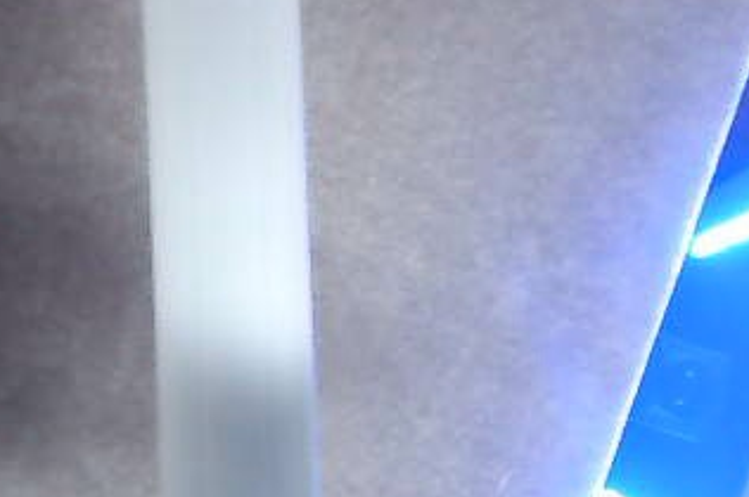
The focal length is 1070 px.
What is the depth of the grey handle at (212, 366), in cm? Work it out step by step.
Actual size ≈ 1.7 cm
Opposite edges: (157, 369), (314, 363)
Size in the image = √((314 - 157)² + (369 - 363)²) = 157 px
Distance from the camera = focal length × actual size / size in the image = 1070 × 1.7 / 157 = 11.6 cm
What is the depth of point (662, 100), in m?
0.242
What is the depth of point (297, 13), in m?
0.113
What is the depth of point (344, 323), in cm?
24.7
